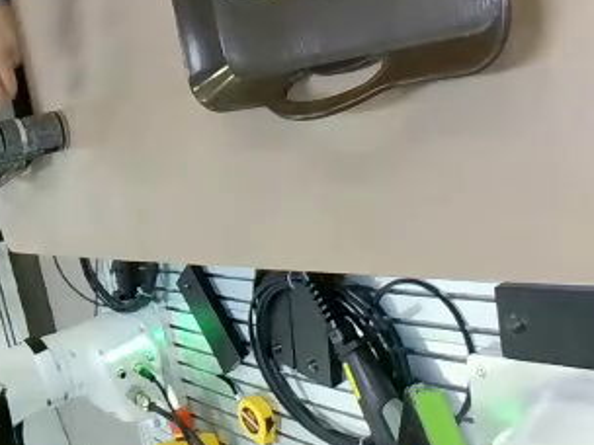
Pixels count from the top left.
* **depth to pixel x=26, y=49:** 86 centimeters
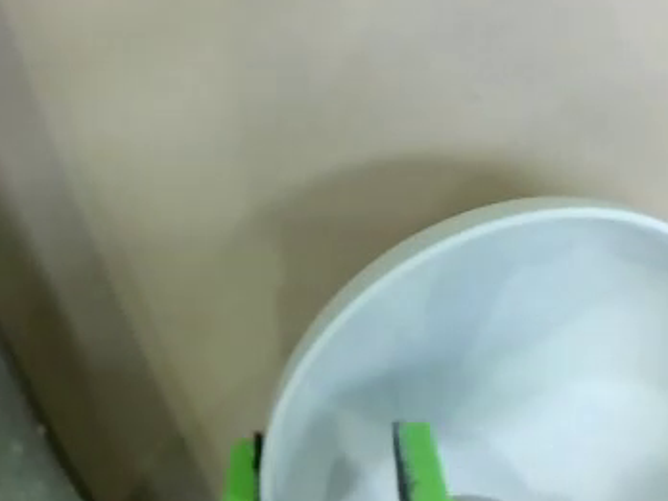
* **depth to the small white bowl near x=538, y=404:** 16 centimeters
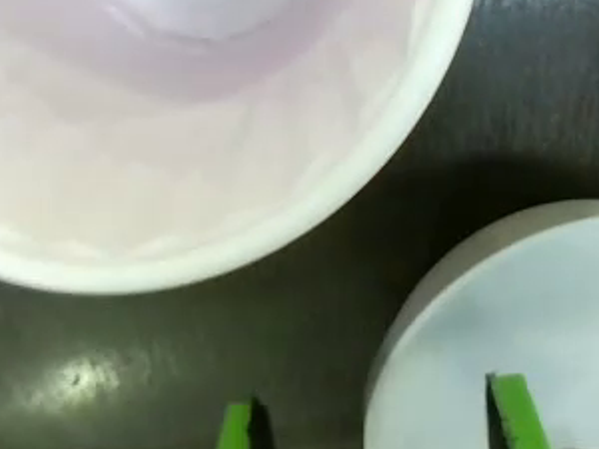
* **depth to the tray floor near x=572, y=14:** 19 centimeters
